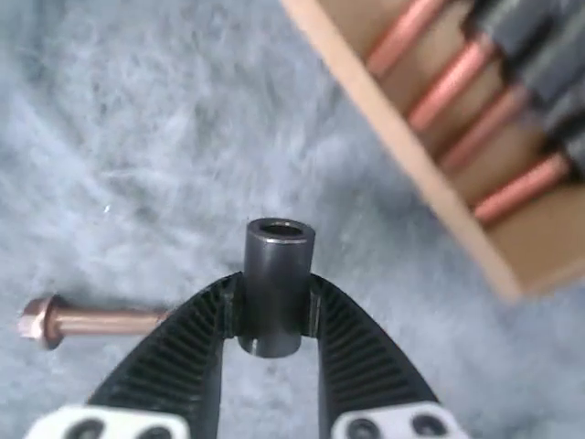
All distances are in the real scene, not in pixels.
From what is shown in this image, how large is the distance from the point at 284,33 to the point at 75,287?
0.117 meters

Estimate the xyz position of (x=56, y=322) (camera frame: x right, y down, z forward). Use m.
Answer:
(-0.089, 0.037, 0.150)

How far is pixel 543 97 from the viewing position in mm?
119

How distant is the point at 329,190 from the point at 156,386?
81mm

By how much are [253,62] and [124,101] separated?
0.042 metres

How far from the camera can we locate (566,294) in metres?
0.152

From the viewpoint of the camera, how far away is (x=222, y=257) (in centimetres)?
14.8

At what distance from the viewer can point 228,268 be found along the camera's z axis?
150 mm

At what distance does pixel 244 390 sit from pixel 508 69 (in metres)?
0.150

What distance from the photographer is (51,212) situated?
14.2 cm

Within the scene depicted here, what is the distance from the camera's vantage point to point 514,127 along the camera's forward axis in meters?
0.133

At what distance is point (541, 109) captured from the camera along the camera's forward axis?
12.4cm

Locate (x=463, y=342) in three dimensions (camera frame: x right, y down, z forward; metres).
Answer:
(0.063, 0.048, 0.161)

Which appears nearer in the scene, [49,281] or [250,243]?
[250,243]

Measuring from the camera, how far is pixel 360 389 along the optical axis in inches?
3.38

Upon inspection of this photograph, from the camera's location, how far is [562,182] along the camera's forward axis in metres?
0.135

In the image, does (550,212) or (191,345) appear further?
(550,212)

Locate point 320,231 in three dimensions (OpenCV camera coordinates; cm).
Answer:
(0.7, 0.4, 14.4)

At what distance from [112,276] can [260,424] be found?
0.287ft

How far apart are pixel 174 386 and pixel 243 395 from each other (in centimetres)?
9.6
